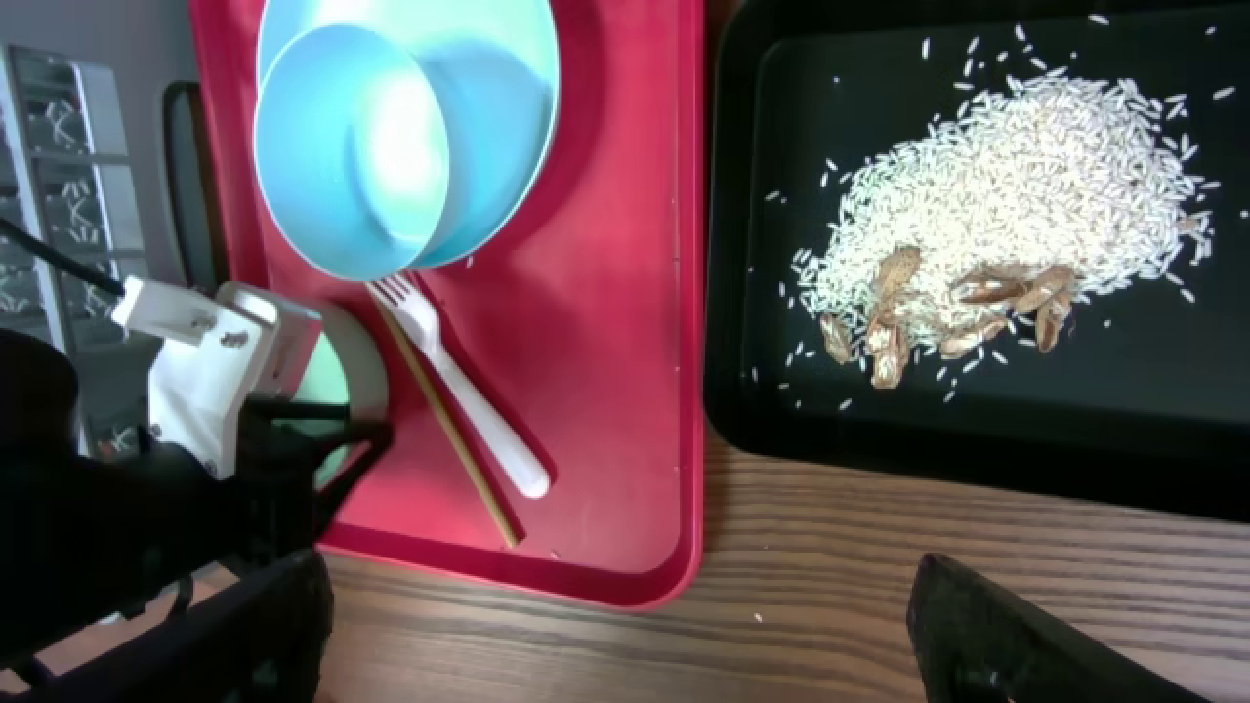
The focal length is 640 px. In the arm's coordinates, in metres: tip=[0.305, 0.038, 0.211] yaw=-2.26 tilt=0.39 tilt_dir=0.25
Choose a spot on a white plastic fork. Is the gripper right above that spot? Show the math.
White plastic fork: at (397, 293)
Where the gripper would land: (770, 335)
Error right in the picture ~ -0.209 m
Error up in the picture ~ 0.012 m
Picture right, in the arm's axes = (cos(yaw), sin(yaw)) = (cos(-2.26), sin(-2.26)) = (-0.636, -0.772)
Picture up, in the arm's axes = (-sin(yaw), cos(yaw)) = (0.772, -0.636)
Move = error right * picture right + error up * picture up = -0.209 * (-0.636, -0.772) + 0.012 * (0.772, -0.636) = (0.142, 0.154) m
Goal = tip + move = (0.305, 0.038) + (0.142, 0.154) = (0.447, 0.192) m
Distance to move = sqrt(0.142**2 + 0.154**2) = 0.209 m
Lined up (within 0.02 m)? 0.209 >= 0.02, so no
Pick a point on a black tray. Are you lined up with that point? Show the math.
Black tray: at (1108, 420)
Where the gripper would land: (770, 335)
Error right in the picture ~ 0.139 m
Error up in the picture ~ -0.027 m
Picture right, in the arm's axes = (cos(yaw), sin(yaw)) = (cos(-2.26), sin(-2.26)) = (-0.636, -0.772)
Picture up, in the arm's axes = (-sin(yaw), cos(yaw)) = (0.772, -0.636)
Move = error right * picture right + error up * picture up = 0.139 * (-0.636, -0.772) + (-0.027) * (0.772, -0.636) = (-0.109, -0.090) m
Goal = tip + move = (0.305, 0.038) + (-0.109, -0.090) = (0.196, -0.052) m
Distance to move = sqrt((-0.109)**2 + (-0.090)**2) = 0.141 m
Lined up (within 0.02 m)? 0.141 >= 0.02, so no
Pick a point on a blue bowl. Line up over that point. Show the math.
Blue bowl: at (348, 135)
Where the gripper would land: (770, 335)
Error right in the picture ~ -0.235 m
Error up in the picture ~ 0.100 m
Picture right, in the arm's axes = (cos(yaw), sin(yaw)) = (cos(-2.26), sin(-2.26)) = (-0.636, -0.772)
Picture up, in the arm's axes = (-sin(yaw), cos(yaw)) = (0.772, -0.636)
Move = error right * picture right + error up * picture up = -0.235 * (-0.636, -0.772) + 0.100 * (0.772, -0.636) = (0.227, 0.118) m
Goal = tip + move = (0.305, 0.038) + (0.227, 0.118) = (0.532, 0.156) m
Distance to move = sqrt(0.227**2 + 0.118**2) = 0.256 m
Already lined up (within 0.02 m)? 0.256 >= 0.02, so no
